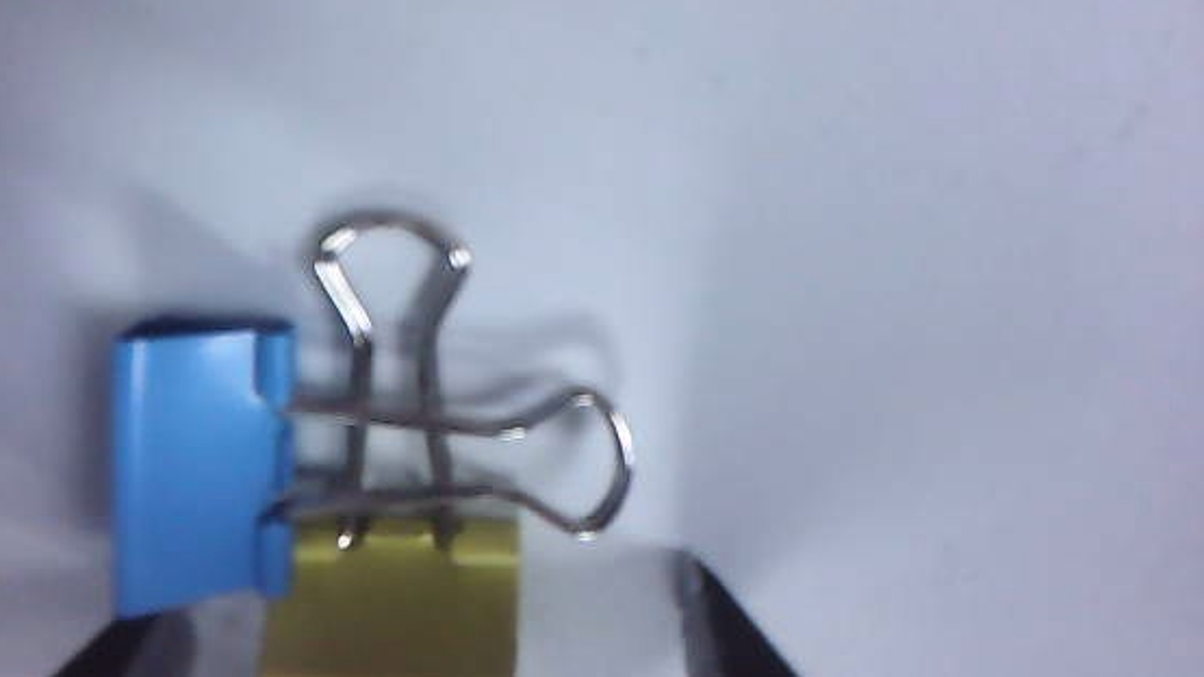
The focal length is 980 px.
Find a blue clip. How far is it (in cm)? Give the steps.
Position in the image: (207, 465)
Opposite edges: (202, 320), (202, 599)
Size in the image = 599 - 320 = 279 px
Physical size: about 2.6 cm
Distance from the camera = focal length * physical size / size in the image = 980 * 2.6 / 279 = 9.1 cm
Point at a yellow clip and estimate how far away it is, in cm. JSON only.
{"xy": [389, 615], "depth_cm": 9.7}
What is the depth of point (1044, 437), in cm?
9.7
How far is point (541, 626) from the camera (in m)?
0.11
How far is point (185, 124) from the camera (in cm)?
9.2
